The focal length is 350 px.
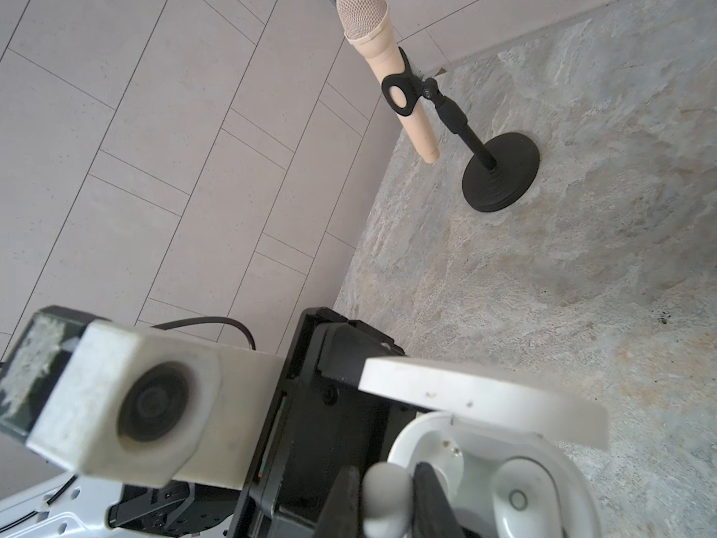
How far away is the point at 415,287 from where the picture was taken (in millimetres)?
564

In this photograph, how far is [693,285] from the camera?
0.974 feet

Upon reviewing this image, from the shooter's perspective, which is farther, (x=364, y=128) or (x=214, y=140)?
(x=364, y=128)

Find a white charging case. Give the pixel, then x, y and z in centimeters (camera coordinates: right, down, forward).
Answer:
(578, 483), at (5.4, 4.9, 8.1)

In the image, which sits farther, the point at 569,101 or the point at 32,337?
the point at 569,101

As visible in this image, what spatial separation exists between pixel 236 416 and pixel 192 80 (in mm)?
625

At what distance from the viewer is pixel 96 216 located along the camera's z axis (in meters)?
0.567

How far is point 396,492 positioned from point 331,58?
78.0cm

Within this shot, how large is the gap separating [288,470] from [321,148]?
68.0 centimetres

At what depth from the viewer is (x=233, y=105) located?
64.6cm

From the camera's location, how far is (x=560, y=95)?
0.475m

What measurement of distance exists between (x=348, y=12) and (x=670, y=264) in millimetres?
384

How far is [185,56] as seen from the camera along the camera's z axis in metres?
0.598

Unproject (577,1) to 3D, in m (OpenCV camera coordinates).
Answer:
(0.316, -0.359, 0.492)

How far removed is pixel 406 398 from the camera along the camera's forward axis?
9.8cm

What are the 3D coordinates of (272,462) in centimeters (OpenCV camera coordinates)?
(-3.4, 7.1, 13.8)

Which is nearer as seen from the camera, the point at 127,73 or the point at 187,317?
the point at 127,73

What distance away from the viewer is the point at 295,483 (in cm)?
13.5
